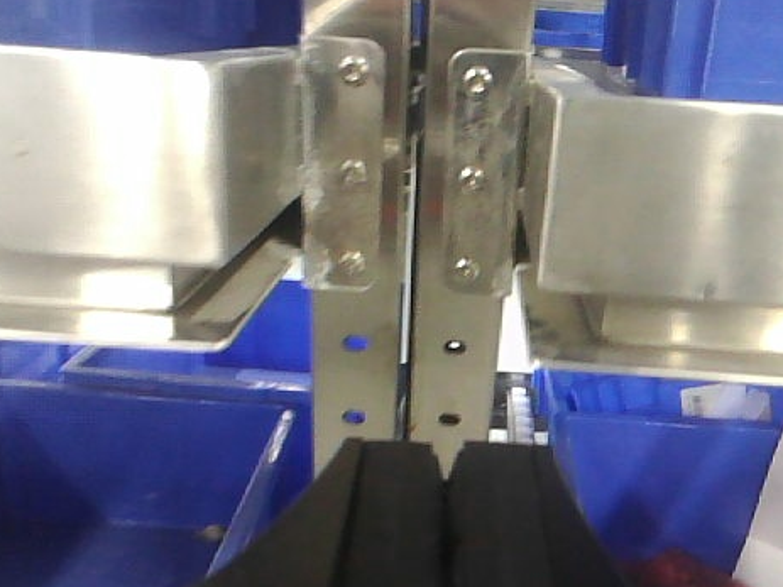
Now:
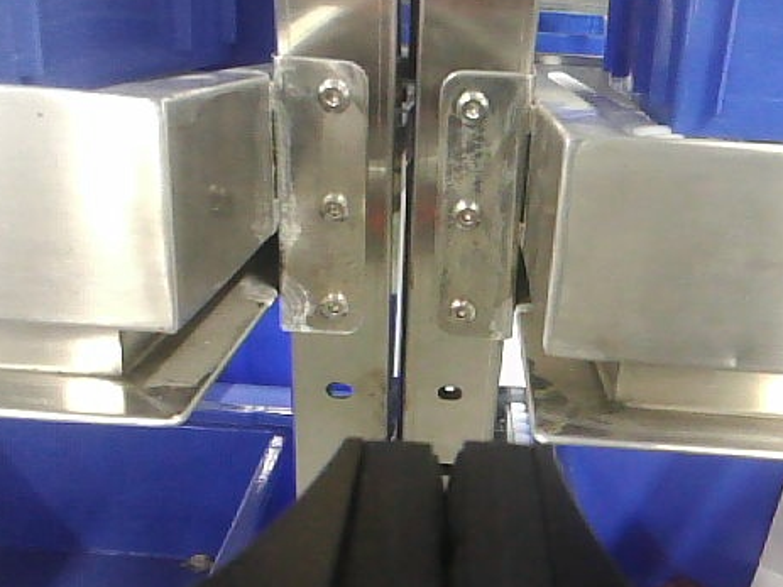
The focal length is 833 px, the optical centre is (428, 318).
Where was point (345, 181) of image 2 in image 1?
[363, 149]
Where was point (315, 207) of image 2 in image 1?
[335, 172]
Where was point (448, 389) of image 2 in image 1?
[454, 345]
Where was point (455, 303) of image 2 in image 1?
[461, 262]
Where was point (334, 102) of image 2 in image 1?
[353, 76]
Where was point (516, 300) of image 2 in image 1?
[516, 259]
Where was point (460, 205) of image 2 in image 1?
[466, 172]
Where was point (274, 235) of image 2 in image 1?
[298, 199]
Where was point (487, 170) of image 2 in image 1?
[490, 138]
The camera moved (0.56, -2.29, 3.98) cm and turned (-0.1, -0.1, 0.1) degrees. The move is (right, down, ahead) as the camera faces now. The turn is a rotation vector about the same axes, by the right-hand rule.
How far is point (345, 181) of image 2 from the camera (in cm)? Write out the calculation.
In image 1: (363, 149)
Lens distortion: small
Corrected for the turn = (363, 149) rotated by (0.1, 0.1, -0.1) degrees = (364, 148)
Parallax in y = 148 − 181 = -33 px
Pixels from centre = 148 − 318 = -170 px
Depth = (focal length × move down − pixels from centre × move ahead) ÷ parallax = (833 × (-2.29) − (-170) × 3.98) ÷ (-33) = (-1907.57 − (-676.6)) ÷ (-33) = -1230.97 ÷ (-33) = 37.3 cm
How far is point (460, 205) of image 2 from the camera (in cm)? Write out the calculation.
In image 1: (466, 172)
Lens distortion: small
Corrected for the turn = (466, 172) rotated by (0.1, 0.1, -0.1) degrees = (467, 170)
Parallax in y = 170 − 205 = -35 px
Pixels from centre = 170 − 318 = -148 px
Depth = (focal length × move down − pixels from centre × move ahead) ÷ parallax = (833 × (-2.29) − (-148) × 3.98) ÷ (-35) = (-1907.57 − (-589.04)) ÷ (-35) = -1318.53 ÷ (-35) = 37.7 cm
